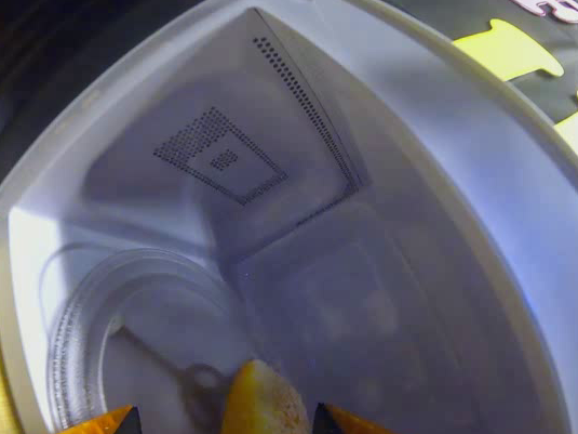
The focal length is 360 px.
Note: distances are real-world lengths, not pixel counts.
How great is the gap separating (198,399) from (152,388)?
35mm

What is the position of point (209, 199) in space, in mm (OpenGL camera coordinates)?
(-65, 17, -278)

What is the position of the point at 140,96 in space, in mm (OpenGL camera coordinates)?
(-68, 69, -148)

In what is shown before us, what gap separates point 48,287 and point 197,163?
0.138 m

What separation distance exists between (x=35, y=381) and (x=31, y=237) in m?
0.089

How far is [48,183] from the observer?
151 millimetres

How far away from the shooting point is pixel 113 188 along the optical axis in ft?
0.635

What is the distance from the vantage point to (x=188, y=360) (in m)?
0.193

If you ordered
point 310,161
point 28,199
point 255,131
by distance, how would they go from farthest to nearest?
1. point 310,161
2. point 255,131
3. point 28,199

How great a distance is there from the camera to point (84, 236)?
18.1 centimetres

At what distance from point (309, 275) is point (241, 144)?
0.170 metres

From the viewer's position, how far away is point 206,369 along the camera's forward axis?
0.202 meters

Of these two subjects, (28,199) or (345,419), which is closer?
(345,419)

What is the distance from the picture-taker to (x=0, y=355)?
0.119 metres

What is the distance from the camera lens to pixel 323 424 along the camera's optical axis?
121 mm

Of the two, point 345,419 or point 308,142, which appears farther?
point 308,142

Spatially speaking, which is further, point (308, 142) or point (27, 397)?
point (308, 142)

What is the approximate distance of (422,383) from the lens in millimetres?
278

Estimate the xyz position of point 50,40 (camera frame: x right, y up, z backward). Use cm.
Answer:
(-9.3, 9.2, -10.2)

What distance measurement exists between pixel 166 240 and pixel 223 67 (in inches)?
5.93

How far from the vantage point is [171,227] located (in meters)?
0.251

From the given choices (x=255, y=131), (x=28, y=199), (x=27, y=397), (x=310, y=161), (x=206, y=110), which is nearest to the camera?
(x=27, y=397)

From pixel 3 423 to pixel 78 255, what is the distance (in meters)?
0.117
